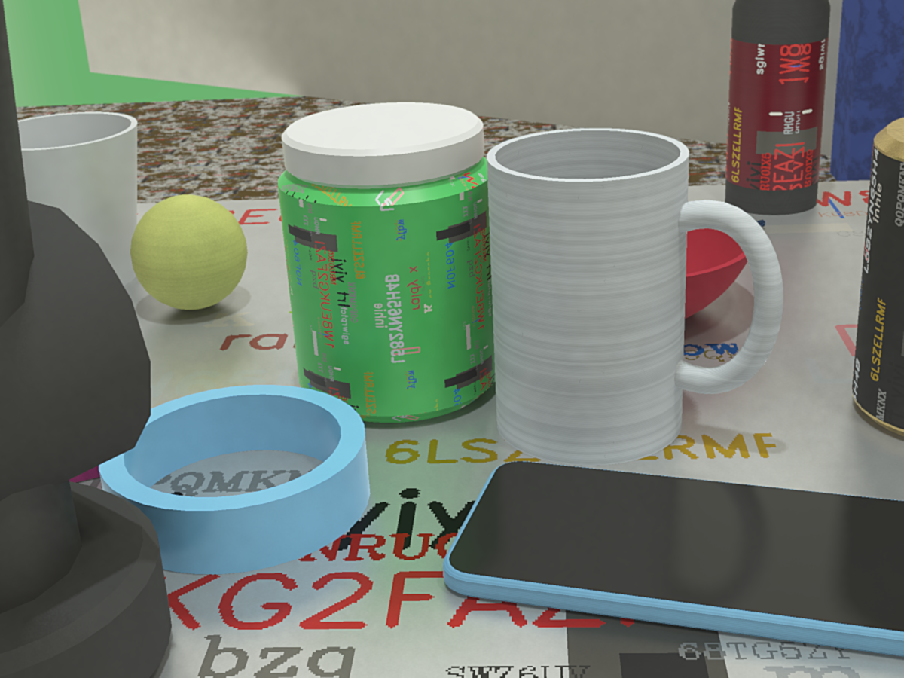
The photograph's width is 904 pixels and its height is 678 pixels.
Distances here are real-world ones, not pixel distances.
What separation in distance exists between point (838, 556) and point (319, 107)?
180.40 inches

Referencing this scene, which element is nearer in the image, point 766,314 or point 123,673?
point 123,673

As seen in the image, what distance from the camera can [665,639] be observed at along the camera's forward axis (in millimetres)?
364

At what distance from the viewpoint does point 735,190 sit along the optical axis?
0.725 m

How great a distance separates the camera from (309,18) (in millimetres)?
4859

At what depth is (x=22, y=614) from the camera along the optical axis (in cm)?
33.1

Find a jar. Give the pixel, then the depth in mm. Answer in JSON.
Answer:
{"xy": [389, 258], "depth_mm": 466}

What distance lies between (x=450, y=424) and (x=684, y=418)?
0.092 metres

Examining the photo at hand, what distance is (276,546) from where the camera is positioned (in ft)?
1.336

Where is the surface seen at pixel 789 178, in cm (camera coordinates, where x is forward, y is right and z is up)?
(70.7, 19.1, 9.1)

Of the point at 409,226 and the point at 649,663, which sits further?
the point at 409,226

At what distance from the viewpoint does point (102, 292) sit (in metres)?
0.330

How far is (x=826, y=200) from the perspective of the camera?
73.6cm

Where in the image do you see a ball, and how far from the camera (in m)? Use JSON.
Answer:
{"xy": [188, 251], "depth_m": 0.590}

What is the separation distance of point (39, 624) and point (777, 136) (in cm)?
50.7

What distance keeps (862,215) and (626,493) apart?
1.159ft

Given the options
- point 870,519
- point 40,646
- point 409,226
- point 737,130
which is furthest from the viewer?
point 737,130

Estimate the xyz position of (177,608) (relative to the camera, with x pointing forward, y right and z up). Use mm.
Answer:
(390, -86, -84)

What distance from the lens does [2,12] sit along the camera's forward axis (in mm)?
294
